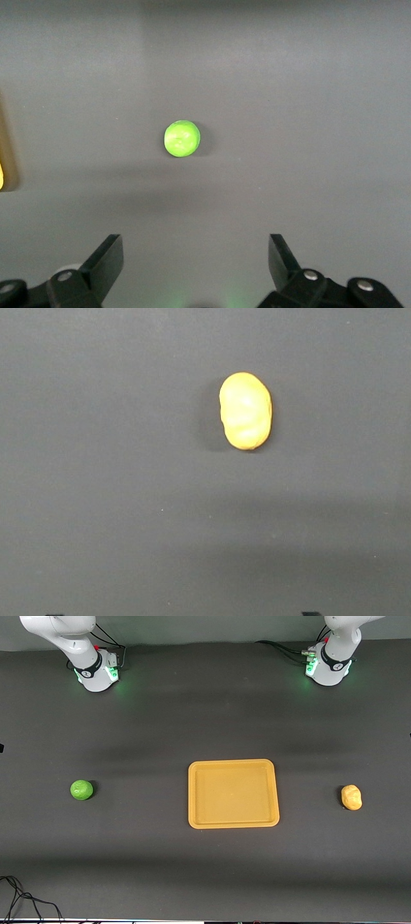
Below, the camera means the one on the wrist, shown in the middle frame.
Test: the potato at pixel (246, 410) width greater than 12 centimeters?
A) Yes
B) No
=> B) No
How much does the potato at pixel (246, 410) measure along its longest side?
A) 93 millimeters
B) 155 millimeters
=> A) 93 millimeters
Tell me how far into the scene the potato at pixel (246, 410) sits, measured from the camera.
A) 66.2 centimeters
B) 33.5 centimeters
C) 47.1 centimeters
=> C) 47.1 centimeters
